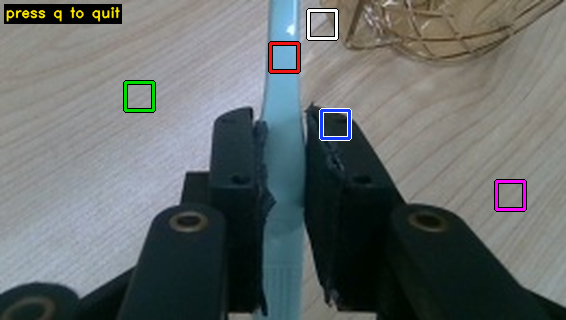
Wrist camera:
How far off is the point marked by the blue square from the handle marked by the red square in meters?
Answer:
0.017m
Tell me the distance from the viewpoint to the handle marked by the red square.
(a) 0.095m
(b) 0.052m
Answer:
(a)
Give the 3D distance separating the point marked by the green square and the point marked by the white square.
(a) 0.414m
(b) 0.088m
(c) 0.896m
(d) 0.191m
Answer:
(b)
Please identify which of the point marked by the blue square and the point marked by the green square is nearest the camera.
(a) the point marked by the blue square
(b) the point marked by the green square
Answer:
(a)
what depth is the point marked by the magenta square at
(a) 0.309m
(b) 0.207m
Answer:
(b)
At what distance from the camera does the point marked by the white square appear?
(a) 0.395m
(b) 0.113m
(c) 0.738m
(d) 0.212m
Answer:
(d)
